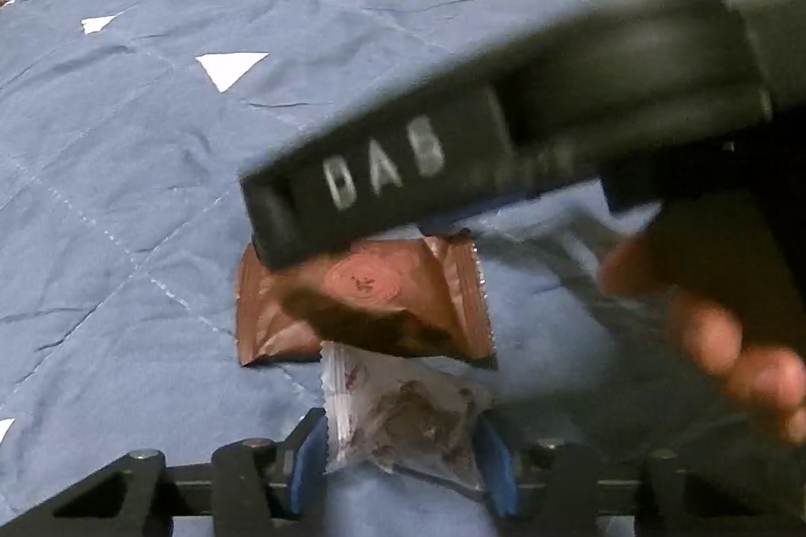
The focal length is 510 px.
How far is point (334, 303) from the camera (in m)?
0.18
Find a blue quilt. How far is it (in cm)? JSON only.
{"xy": [60, 233], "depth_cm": 19.0}
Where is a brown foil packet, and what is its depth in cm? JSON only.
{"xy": [392, 298], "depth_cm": 18.2}
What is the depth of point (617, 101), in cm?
6.0
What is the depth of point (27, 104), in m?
0.23
